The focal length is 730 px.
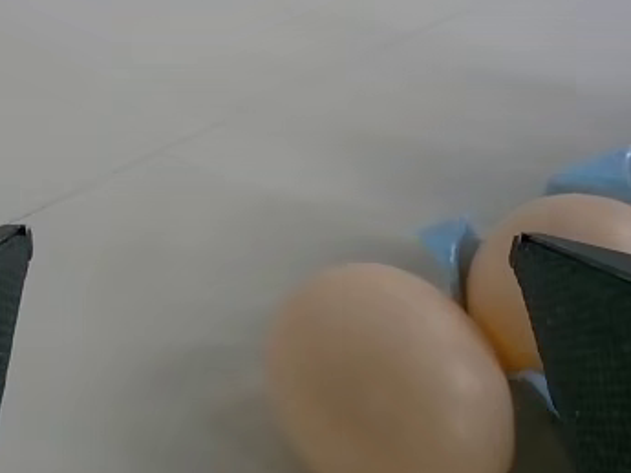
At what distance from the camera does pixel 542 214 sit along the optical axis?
0.14m

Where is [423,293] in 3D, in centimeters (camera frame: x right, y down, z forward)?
(1.9, 1.0, 13.6)

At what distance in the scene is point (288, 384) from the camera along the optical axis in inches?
5.33

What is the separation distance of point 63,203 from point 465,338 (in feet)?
0.39

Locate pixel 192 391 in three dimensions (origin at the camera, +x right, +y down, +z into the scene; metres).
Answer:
(-0.026, 0.032, 0.149)

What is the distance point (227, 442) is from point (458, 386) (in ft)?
0.15

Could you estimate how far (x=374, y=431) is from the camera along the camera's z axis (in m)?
0.12

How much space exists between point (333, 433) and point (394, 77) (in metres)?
0.15

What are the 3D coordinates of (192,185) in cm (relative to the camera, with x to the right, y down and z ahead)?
(-3.5, -1.5, 20.2)

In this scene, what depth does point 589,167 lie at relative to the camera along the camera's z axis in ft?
0.58

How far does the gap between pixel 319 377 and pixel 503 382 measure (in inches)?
1.25

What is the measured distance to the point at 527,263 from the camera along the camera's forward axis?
0.10 m

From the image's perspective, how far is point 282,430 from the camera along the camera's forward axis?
146 millimetres

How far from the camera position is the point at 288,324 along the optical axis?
0.458ft

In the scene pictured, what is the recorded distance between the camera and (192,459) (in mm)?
138

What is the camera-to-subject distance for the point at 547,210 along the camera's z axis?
145 millimetres
